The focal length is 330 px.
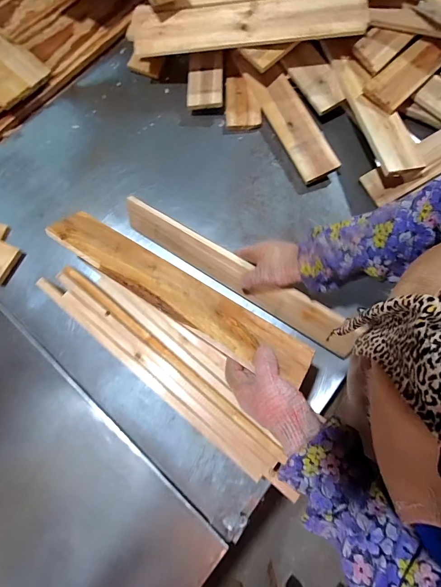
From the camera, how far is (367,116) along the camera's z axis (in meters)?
0.61

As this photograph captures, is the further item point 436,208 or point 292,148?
point 292,148

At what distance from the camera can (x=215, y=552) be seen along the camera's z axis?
0.57 meters

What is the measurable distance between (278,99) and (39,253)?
0.61 m

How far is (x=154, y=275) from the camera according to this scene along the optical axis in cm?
53.2

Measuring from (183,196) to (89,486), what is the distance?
0.57 m

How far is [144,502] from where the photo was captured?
22.94 inches

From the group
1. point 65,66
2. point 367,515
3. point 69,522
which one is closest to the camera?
point 367,515

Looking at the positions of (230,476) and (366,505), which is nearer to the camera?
(366,505)

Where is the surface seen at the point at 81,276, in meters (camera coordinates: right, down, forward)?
(-0.244, -0.036, 0.595)

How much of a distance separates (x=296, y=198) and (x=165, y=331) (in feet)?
1.26

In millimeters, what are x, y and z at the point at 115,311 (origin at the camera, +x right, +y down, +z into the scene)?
(-176, 26, 576)

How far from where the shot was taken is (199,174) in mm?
716

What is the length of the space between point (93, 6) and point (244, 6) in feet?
1.53

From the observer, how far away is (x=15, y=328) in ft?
2.20

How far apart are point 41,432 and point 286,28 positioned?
2.957ft

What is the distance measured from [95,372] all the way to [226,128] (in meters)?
0.58

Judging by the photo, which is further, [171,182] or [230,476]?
[171,182]

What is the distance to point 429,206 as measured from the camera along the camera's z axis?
0.36 meters

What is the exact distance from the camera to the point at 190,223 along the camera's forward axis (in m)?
0.69

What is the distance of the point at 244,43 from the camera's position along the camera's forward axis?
2.061ft

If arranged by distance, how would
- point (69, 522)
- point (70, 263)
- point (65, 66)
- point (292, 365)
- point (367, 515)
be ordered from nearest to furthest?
point (367, 515) → point (292, 365) → point (69, 522) → point (70, 263) → point (65, 66)

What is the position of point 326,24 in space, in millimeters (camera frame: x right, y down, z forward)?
(213, -543, 595)
